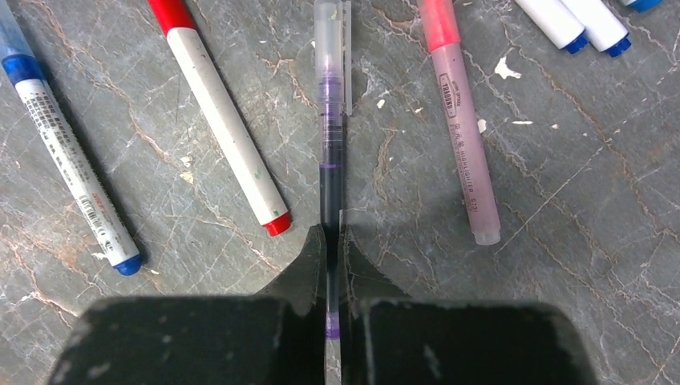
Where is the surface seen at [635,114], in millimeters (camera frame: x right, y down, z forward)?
(120, -32, 139)

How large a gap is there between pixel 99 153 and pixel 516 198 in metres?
0.187

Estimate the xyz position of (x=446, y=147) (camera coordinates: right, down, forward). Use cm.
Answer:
(4.6, -1.9, 14.6)

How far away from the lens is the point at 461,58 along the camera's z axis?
131 mm

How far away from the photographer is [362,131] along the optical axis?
0.148 m

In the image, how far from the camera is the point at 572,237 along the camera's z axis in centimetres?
14.7

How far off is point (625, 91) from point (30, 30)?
0.832ft

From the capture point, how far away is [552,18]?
0.130 m

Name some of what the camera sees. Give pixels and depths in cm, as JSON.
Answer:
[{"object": "pink highlighter", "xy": [463, 128], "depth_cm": 13.3}, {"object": "red-capped pen", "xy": [224, 120], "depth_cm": 14.3}, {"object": "blue pen", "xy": [68, 160], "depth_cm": 14.7}, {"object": "thin purple pen", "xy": [330, 160], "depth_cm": 14.1}]

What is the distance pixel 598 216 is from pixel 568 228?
0.013m

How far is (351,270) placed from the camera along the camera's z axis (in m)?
0.094

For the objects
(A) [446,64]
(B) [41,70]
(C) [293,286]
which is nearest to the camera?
(C) [293,286]

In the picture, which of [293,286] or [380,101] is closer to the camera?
[293,286]

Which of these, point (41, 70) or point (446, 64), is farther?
point (41, 70)

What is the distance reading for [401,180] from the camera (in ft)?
0.490

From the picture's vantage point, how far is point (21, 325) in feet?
0.567

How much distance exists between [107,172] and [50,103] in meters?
0.036

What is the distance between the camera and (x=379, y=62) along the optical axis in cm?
14.3
